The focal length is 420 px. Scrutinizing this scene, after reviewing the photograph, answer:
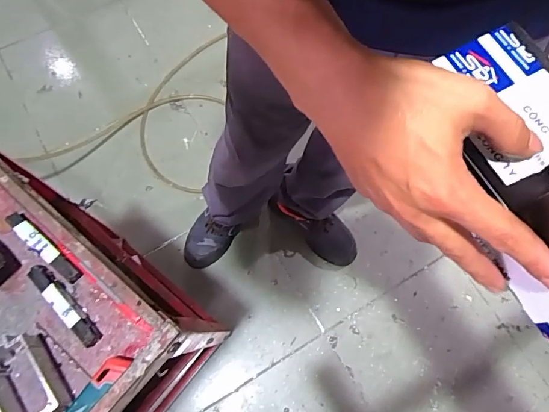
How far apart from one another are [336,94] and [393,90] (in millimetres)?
30

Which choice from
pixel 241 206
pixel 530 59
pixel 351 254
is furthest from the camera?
pixel 351 254

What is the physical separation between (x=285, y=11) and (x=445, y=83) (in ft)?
0.310

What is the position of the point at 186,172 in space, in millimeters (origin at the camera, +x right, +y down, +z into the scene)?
(-242, -92, 1172)

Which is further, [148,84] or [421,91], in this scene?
[148,84]

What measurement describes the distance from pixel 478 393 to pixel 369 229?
46.0 cm

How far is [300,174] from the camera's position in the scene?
2.924 ft

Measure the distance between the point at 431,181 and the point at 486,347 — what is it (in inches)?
39.12

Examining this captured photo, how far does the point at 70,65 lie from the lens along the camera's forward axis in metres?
1.325

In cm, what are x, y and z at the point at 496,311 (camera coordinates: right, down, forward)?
(56.3, 26.6, 107.5)

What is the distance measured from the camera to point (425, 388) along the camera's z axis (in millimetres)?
1005

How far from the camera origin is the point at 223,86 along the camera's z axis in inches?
49.69

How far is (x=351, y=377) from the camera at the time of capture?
1010 mm

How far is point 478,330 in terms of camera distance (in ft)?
3.467

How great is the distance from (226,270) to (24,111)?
29.33 inches

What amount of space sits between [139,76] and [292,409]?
100.1 cm

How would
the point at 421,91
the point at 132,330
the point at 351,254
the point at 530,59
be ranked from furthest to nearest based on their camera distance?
the point at 351,254 → the point at 132,330 → the point at 530,59 → the point at 421,91

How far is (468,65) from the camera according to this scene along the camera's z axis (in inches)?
11.52

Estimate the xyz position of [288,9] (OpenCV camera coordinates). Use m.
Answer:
(0.007, -0.108, 0.234)

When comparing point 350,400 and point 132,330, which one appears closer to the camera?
point 132,330

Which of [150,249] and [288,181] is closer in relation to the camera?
[288,181]

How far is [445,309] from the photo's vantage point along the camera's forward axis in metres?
1.066

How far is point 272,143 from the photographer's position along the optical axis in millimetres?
584
